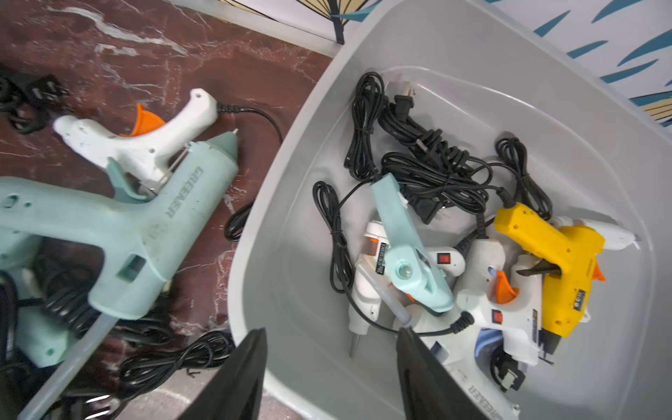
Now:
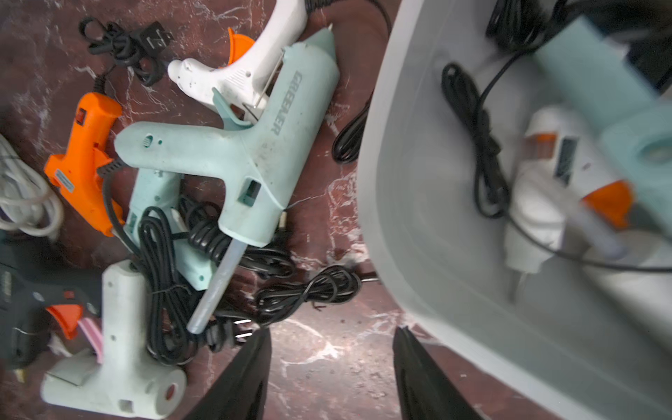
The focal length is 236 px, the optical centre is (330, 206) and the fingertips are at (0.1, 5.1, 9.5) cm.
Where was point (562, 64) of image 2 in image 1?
[378, 200]
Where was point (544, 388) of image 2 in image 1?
out of view
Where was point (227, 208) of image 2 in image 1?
[102, 282]
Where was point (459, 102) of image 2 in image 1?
[322, 207]
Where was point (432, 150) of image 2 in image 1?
[304, 236]
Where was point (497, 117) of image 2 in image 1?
[350, 219]
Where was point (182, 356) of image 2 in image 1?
out of view
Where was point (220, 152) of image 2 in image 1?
[105, 224]
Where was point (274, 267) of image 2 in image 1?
[149, 336]
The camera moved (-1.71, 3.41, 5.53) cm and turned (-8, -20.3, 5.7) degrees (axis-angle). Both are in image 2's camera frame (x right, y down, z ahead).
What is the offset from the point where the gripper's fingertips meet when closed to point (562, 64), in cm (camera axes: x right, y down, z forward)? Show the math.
Same point in image 1: (378, 200)
Lens distortion: small, but non-square pixels can throw off triangulation
Estimated depth ≈ 14.4 cm
Right of the camera ≈ 14.2 cm
Down from the camera ≈ -8.1 cm
From the fingertips = (right, down, depth) - fingertips = (14.2, -8.1, 14.4) - (0.1, 5.1, 9.5) = (14.1, -13.2, 4.9) cm
Between the fingers? no
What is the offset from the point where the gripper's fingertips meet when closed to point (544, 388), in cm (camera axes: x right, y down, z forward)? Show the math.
Same point in image 1: out of view, so can't triangulate
Estimated depth ≈ 10.4 cm
Right of the camera ≈ 9.5 cm
Down from the camera ≈ 7.5 cm
From the fingertips = (right, down, depth) - fingertips = (9.5, 7.5, 10.4) - (0.1, 5.1, 9.5) = (9.4, 2.4, 0.9) cm
Between the fingers? no
